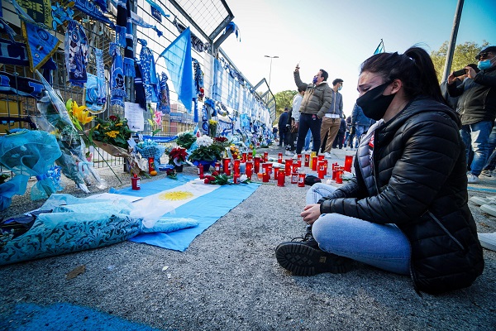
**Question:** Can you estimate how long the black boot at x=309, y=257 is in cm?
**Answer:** 26 cm

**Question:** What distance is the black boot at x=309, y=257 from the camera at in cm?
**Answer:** 94 cm

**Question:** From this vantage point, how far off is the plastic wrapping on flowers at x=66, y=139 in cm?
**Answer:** 164 cm

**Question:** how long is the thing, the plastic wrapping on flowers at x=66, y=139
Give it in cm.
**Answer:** 78 cm

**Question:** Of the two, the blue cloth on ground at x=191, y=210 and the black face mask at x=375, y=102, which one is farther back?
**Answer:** the blue cloth on ground

